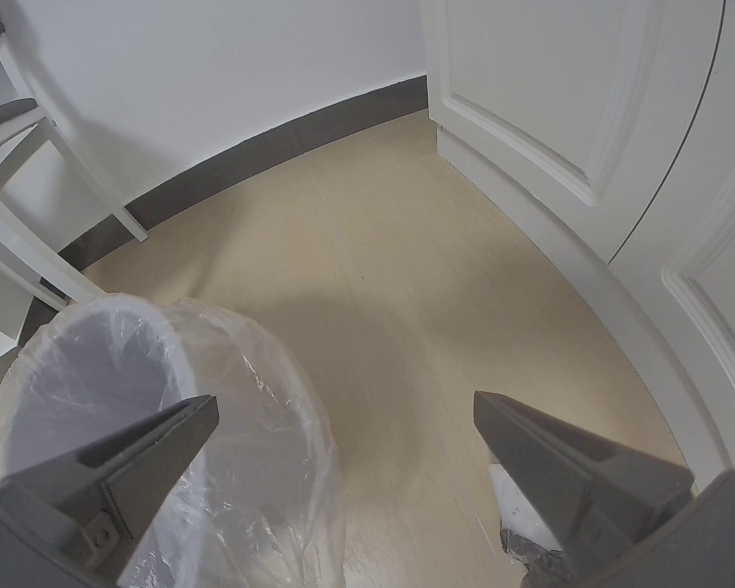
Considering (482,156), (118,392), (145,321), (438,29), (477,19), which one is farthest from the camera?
(482,156)

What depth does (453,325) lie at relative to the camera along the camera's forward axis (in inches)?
14.26

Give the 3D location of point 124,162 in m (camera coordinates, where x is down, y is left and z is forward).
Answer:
(-0.287, 0.551, 0.449)

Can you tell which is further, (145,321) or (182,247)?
(182,247)

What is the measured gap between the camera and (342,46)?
461mm

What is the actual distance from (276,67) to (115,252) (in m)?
0.65

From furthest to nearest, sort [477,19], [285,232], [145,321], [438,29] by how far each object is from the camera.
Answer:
[285,232]
[438,29]
[477,19]
[145,321]

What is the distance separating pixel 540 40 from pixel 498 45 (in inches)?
2.64

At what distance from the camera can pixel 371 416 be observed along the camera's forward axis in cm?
32.3

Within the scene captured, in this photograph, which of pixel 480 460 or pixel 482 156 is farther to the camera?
pixel 482 156

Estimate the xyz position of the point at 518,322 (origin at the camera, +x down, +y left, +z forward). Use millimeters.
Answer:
(40, -199, 348)

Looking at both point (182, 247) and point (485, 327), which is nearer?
point (485, 327)

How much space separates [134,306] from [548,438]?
21.1 cm

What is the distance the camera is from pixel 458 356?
342 millimetres

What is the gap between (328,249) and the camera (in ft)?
1.52

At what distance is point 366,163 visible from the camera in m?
0.57

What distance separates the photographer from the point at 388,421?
31.8cm

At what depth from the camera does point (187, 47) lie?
339 millimetres

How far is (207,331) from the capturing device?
0.14m

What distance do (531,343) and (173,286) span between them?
0.62 m

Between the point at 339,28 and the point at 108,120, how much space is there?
1.762 ft

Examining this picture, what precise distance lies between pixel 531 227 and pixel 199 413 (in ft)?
1.49

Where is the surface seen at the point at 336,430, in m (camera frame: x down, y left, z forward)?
(0.165, 0.035, 0.321)
